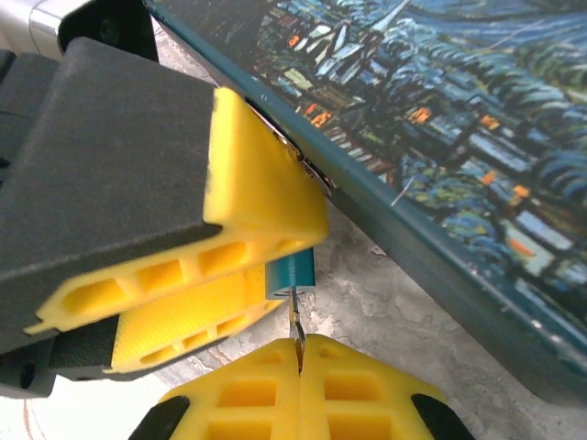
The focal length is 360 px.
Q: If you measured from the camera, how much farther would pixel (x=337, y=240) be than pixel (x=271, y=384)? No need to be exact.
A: 66 mm
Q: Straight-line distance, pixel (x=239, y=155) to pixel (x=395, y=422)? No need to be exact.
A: 54 mm
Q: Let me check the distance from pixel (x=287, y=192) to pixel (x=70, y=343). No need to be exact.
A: 75 mm
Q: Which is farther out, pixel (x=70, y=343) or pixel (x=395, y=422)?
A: Pixel (x=70, y=343)
